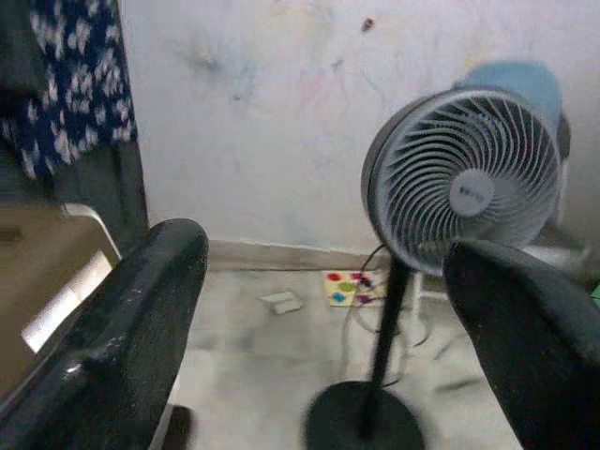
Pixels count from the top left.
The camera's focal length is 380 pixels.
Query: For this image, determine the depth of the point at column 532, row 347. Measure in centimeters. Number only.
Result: 6.8
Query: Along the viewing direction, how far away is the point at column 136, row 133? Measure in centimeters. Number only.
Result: 106.0
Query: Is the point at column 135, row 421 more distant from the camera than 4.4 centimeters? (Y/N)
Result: Y
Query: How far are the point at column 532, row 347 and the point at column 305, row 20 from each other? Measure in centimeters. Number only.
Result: 119.7
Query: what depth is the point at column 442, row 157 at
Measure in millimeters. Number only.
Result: 483
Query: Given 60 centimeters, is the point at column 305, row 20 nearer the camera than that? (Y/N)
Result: N
